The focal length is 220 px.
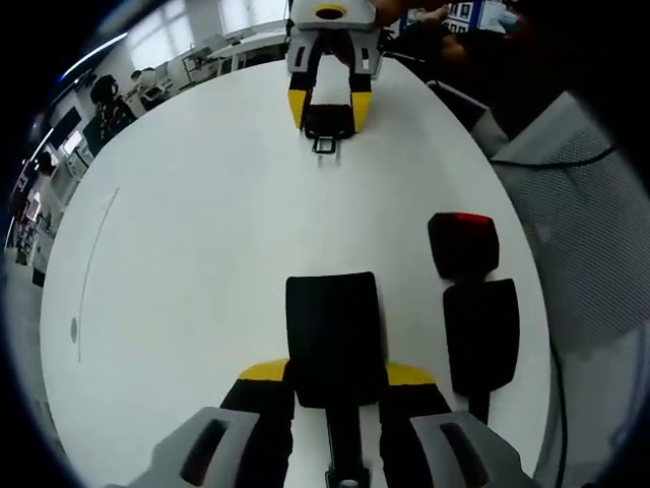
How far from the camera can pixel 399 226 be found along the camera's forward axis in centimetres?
15.8

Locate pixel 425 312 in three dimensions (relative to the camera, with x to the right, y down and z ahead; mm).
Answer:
(61, 37, 132)

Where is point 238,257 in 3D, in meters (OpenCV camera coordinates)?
(-0.072, 0.000, 0.150)

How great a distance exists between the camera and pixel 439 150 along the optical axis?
0.640 ft

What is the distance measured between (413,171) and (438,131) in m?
0.10

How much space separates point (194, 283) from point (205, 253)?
26mm

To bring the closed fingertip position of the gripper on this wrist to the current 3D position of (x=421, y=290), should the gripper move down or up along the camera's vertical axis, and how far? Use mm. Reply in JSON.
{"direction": "up", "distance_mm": 36}

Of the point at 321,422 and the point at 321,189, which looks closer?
the point at 321,422

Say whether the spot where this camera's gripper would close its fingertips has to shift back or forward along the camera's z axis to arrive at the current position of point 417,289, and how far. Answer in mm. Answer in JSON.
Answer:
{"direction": "forward", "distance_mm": 23}

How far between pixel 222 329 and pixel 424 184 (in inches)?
7.97

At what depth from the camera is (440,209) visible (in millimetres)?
164

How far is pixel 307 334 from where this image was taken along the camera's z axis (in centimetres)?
10.0

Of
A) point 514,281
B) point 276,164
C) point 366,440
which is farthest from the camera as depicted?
point 276,164

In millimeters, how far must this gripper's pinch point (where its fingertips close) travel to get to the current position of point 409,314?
54

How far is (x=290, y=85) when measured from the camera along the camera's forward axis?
0.556 ft

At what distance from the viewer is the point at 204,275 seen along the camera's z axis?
14.5 cm

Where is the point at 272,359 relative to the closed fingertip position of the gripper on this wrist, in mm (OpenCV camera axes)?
(-43, 6, 7)

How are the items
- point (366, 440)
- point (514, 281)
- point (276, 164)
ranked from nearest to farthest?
point (366, 440)
point (514, 281)
point (276, 164)

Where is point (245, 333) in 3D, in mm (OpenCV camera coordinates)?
(-60, 51, 129)

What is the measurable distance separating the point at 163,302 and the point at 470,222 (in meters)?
0.25

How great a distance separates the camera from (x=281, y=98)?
0.817ft

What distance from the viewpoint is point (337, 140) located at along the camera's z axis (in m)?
0.20

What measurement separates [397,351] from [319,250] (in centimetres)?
8.7

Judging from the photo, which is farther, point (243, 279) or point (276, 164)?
point (276, 164)

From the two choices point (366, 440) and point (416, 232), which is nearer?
point (366, 440)

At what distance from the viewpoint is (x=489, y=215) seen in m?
0.16

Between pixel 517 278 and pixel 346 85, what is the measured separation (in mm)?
349
